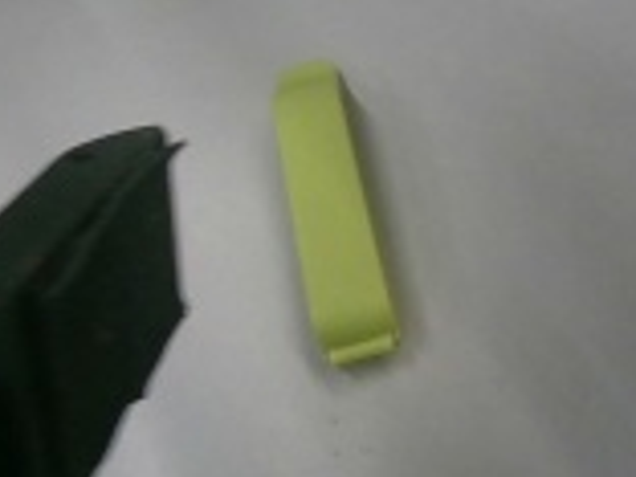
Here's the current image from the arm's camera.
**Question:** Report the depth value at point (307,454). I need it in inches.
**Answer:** 5.6 inches.

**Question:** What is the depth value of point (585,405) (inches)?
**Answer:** 5.3 inches.

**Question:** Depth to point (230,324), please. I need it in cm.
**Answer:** 15.7 centimetres.

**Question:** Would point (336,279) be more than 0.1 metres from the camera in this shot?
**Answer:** Yes.

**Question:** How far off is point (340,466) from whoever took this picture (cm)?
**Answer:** 13.9 centimetres.

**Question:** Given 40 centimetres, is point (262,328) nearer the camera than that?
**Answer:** Yes.

